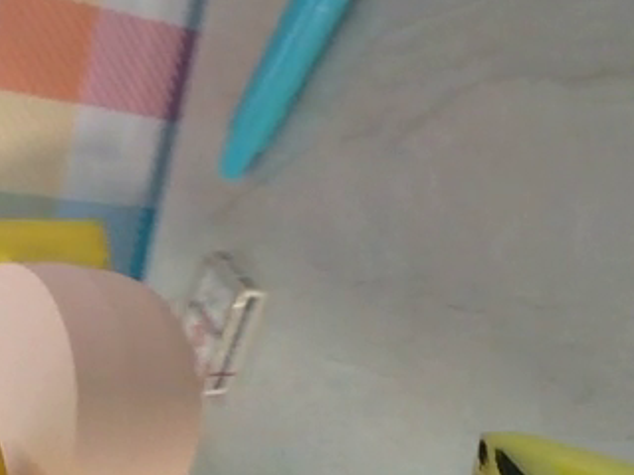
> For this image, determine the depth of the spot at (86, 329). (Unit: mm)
Its depth is about 96 mm.
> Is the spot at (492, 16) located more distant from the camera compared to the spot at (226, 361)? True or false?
False.
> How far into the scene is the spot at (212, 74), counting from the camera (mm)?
It's roughly 627 mm from the lens.
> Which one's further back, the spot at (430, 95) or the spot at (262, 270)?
The spot at (262, 270) is further.
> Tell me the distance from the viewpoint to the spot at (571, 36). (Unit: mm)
369 mm.
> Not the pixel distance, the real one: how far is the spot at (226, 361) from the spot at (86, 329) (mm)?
Roughly 468 mm.
